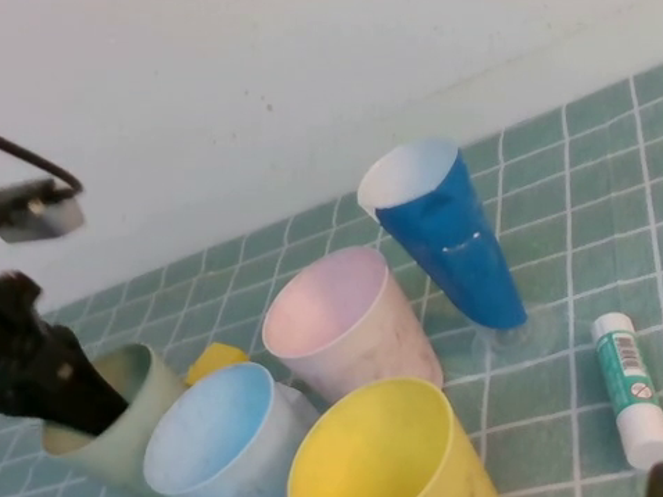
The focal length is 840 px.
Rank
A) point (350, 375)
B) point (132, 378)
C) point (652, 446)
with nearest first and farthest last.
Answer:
point (652, 446)
point (350, 375)
point (132, 378)

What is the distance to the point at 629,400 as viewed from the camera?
0.386m

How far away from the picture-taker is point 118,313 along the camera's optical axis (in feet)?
2.594

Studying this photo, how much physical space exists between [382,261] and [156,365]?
5.45 inches

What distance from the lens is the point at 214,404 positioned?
47.4cm

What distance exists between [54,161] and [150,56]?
0.492 feet

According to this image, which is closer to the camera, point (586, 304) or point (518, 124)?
point (586, 304)

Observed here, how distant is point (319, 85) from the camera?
662mm

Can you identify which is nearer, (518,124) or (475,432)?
(475,432)

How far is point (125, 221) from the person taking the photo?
30.90 inches

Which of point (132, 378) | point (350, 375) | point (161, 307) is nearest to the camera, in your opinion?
point (350, 375)

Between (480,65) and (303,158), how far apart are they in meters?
0.168

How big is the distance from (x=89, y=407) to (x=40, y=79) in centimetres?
33.5

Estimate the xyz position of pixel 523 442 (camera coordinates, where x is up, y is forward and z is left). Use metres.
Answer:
(-0.101, 0.429, -0.100)

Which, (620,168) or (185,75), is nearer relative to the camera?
(620,168)

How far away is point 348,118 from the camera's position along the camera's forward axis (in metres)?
0.680

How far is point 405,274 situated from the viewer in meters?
0.595

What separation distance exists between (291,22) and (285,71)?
0.137ft

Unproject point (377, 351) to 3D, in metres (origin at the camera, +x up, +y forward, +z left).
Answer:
(-0.055, 0.438, -0.024)

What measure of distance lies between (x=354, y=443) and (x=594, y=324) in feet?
0.487

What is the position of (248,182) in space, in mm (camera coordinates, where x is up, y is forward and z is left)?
(57, 736, 72)

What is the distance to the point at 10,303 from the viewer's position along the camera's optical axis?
1.379ft

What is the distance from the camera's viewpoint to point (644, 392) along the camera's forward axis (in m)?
0.388
